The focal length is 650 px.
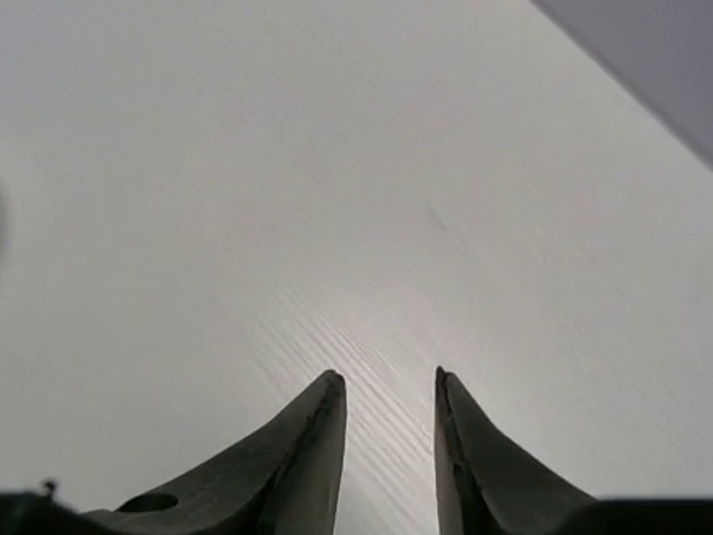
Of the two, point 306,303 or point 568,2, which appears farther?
point 568,2

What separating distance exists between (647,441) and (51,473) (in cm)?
33.9

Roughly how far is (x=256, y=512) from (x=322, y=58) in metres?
0.413

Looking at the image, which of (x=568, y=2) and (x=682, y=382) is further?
(x=568, y=2)

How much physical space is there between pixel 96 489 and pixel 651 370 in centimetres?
32.7

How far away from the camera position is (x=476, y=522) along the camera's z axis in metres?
0.076

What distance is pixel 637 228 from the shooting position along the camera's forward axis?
40.7cm

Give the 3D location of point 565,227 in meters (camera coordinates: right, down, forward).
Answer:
(0.134, -0.026, 0.408)

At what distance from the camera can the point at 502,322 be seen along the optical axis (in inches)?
15.23

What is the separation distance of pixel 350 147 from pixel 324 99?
40 mm

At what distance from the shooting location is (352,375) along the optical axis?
378 millimetres

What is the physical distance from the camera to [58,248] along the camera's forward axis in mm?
409

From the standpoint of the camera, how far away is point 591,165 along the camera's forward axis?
0.423 m

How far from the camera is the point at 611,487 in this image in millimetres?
352

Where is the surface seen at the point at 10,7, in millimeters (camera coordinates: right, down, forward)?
(-232, -175, 470)

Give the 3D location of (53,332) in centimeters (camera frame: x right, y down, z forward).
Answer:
(-17.5, 3.9, 39.0)

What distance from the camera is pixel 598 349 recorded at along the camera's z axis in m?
0.380

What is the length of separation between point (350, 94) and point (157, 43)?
13.5 cm

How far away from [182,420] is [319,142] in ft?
0.632

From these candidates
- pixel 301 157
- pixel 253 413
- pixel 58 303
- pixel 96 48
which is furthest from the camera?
pixel 96 48

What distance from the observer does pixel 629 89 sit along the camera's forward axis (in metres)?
0.443

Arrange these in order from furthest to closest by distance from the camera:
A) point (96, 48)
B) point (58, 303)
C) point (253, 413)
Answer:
point (96, 48) → point (58, 303) → point (253, 413)

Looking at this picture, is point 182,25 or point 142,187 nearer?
point 142,187
